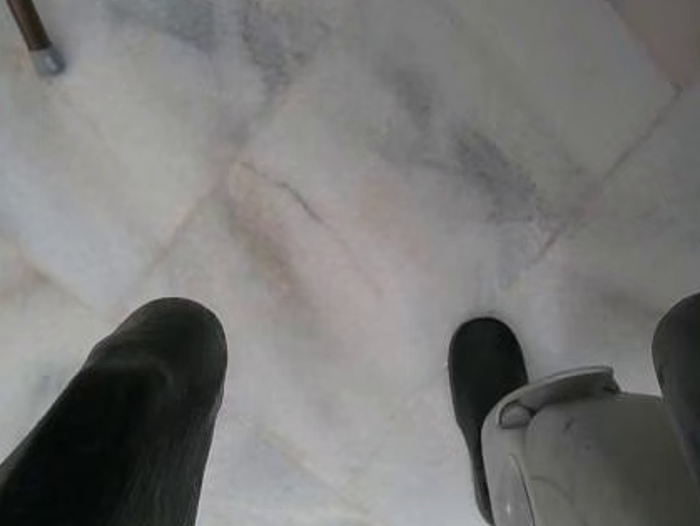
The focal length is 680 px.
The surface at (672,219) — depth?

23.1 inches.

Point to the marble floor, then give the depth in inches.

(358,146), 24.4 inches

